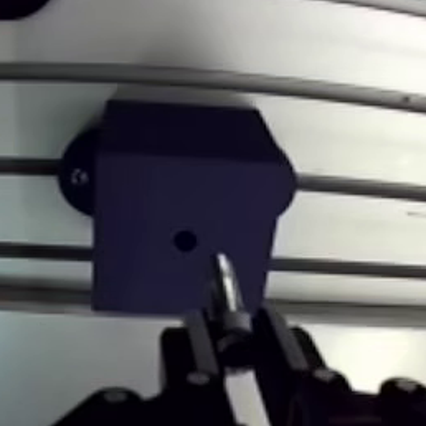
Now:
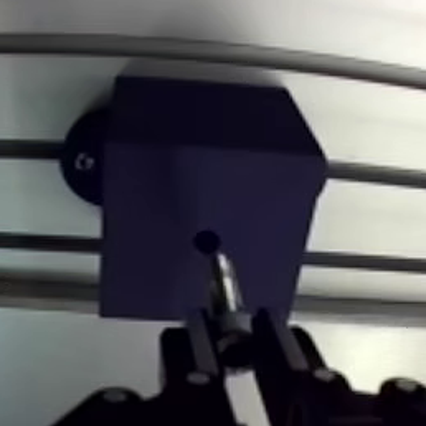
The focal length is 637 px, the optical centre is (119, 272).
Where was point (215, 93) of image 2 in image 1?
[194, 114]
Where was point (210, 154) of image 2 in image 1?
[187, 164]
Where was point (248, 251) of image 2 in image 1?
[223, 250]
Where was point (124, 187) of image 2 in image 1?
[113, 194]
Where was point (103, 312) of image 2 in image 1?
[96, 307]
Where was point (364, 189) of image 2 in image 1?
[332, 199]
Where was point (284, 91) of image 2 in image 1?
[256, 111]
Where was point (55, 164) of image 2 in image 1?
[53, 179]
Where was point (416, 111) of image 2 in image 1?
[378, 127]
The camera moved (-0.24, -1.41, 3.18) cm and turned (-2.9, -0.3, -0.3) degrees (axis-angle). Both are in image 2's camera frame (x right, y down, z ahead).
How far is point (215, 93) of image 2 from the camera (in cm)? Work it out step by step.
Same point in image 1: (194, 114)
Lens distortion: too large to triangulate
Estimated depth ≈ 24.5 cm
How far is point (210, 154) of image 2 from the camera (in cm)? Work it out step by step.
Same point in image 1: (187, 164)
Lens distortion: small
Corrected for the turn = (187, 164) rotated by (2.9, 0.3, 0.3) degrees = (192, 131)
Disparity in y = 131 - 154 = -23 px
Pixels from centre = 131 - 272 = -141 px
Depth = (focal length × move down - pixels from centre × move ahead) / disparity = (637 × (-1.41) - (-141) × 3.18) / (-23) = (-898.17 - (-448.38)) / (-23) = -449.79 / (-23) = 19.6 cm
